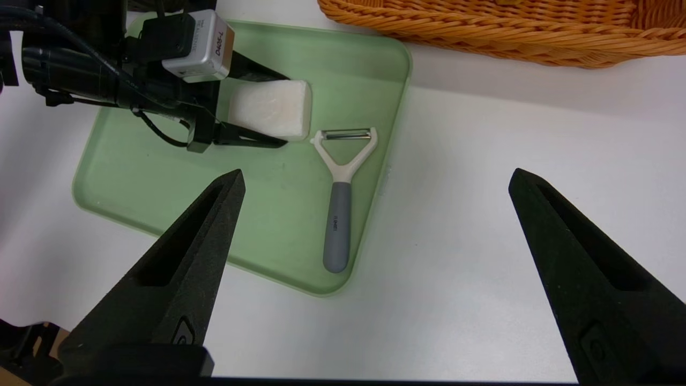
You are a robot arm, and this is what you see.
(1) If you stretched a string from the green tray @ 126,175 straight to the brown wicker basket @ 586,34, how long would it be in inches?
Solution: 19.0 inches
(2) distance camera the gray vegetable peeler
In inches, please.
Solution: 12.7 inches
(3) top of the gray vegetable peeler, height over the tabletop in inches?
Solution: 0.8 inches
